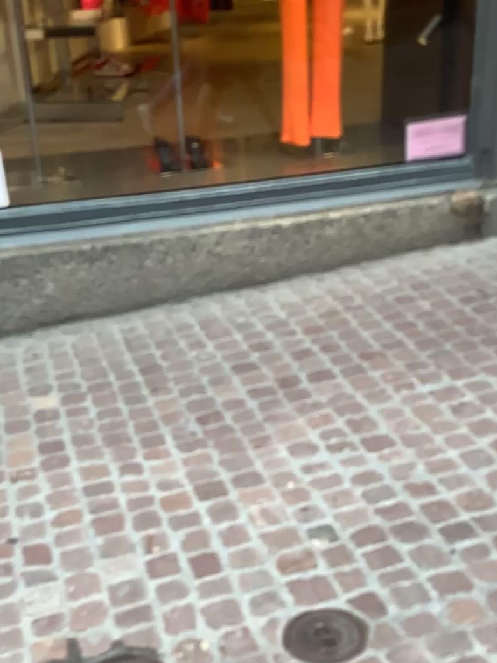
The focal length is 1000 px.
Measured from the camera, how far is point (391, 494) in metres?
2.77

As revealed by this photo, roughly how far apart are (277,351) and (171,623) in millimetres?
1511

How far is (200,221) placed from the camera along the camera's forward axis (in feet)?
13.8

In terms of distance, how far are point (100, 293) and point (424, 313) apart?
1.31 metres

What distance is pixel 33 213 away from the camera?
408cm

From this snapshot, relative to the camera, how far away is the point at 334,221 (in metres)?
4.38

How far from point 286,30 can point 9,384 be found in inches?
81.0

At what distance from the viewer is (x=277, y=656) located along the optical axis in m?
2.22

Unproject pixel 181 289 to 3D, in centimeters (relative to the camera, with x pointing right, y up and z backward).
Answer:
(-28, 17, -420)

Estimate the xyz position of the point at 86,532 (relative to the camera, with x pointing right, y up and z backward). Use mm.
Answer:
(-450, -556, -2731)

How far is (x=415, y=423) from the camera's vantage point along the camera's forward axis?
3121mm

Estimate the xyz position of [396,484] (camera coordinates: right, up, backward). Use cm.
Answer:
(42, -44, -281)

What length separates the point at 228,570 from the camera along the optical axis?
8.27 feet

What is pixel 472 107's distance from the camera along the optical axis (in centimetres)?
448

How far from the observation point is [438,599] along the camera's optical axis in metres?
2.35
